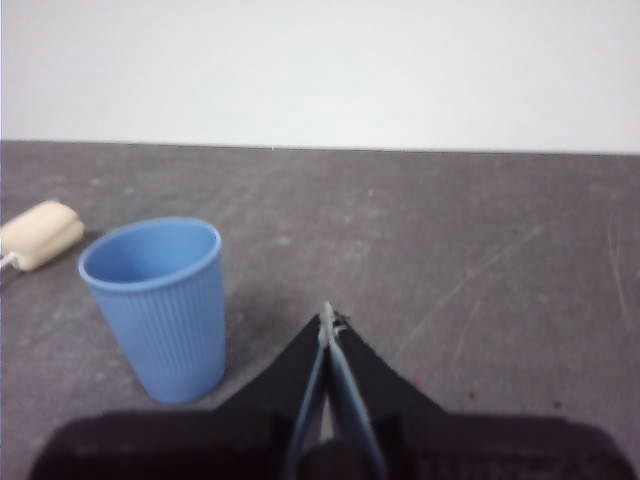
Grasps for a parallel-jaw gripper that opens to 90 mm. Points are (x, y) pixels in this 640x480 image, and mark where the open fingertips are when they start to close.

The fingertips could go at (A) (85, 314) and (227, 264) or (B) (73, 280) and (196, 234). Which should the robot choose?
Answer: A

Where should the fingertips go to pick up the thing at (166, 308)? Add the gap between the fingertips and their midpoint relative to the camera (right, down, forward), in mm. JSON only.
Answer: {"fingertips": [[84, 308], [230, 268]], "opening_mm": 90, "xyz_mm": [-107, 32, 291]}

